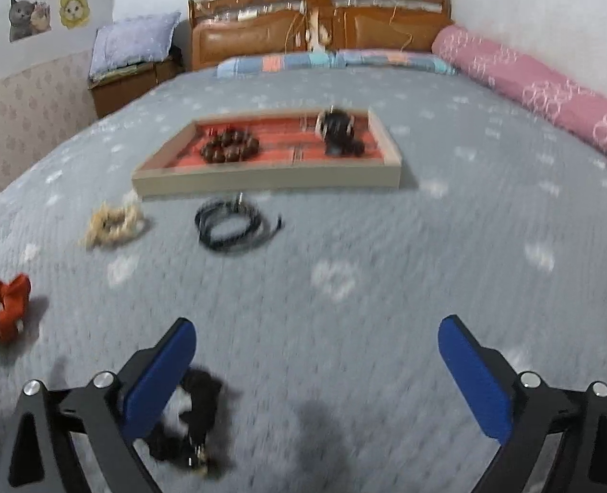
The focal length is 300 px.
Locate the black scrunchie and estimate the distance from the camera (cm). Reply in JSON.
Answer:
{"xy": [192, 420], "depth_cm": 12.5}

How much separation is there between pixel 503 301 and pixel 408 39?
1.870 meters

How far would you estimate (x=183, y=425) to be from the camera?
0.452 feet

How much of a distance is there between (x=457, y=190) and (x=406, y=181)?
0.063m

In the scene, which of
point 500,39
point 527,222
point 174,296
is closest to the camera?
point 174,296

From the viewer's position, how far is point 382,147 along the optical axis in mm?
391

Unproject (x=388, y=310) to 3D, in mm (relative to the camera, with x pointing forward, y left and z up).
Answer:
(198, -59, -45)

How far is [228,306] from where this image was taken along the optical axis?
21.0 centimetres

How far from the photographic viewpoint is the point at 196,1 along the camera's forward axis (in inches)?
55.94

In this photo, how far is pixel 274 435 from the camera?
0.134 meters

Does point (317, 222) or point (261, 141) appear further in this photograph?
point (261, 141)

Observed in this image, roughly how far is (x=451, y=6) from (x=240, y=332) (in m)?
2.280

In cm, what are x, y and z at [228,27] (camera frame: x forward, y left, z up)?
(149.3, 50.9, 140.9)

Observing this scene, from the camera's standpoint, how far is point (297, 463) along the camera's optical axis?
0.120 meters

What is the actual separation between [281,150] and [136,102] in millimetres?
1085

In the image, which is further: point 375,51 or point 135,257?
point 375,51

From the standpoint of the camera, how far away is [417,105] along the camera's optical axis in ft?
2.063

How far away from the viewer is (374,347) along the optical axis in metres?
0.177
